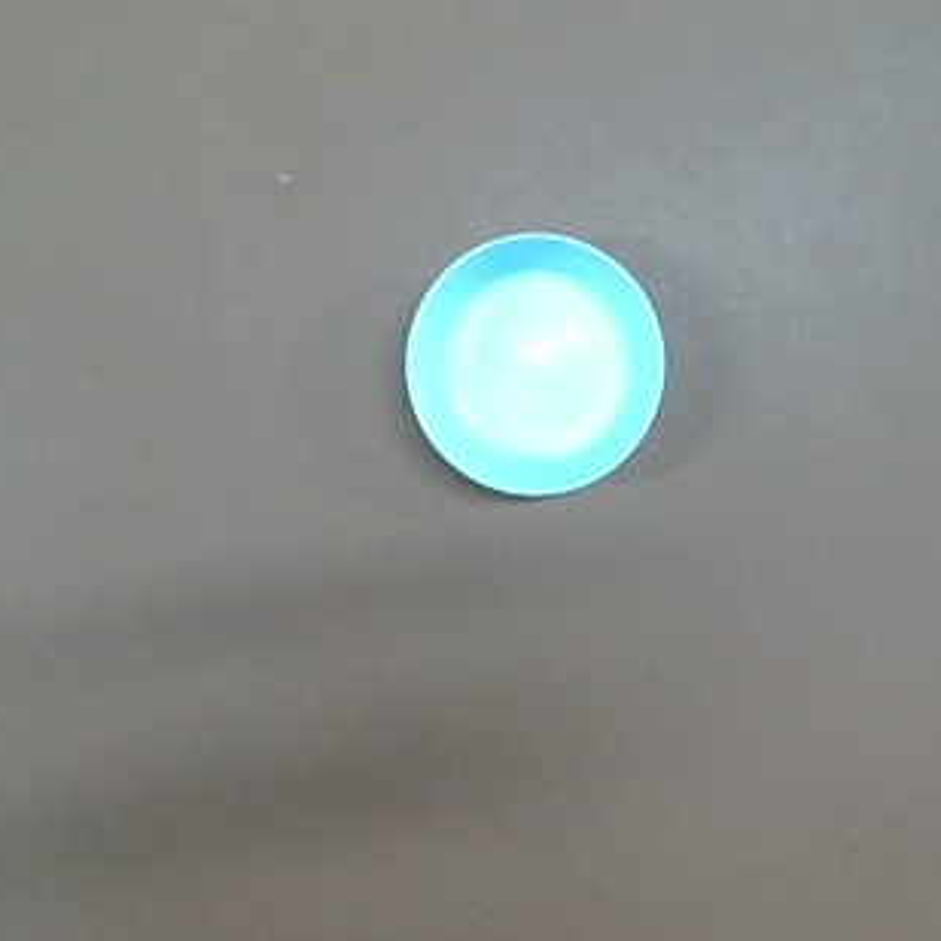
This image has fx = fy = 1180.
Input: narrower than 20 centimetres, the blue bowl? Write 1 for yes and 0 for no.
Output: 1
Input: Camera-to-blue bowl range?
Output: Roughly 58.0 centimetres.
